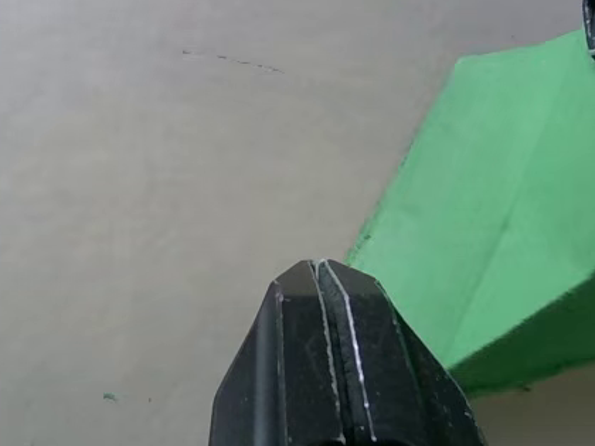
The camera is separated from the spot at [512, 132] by 148 millimeters.
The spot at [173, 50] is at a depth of 166 millimeters.
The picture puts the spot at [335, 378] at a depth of 63 millimeters.
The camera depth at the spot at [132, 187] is 133 millimeters.
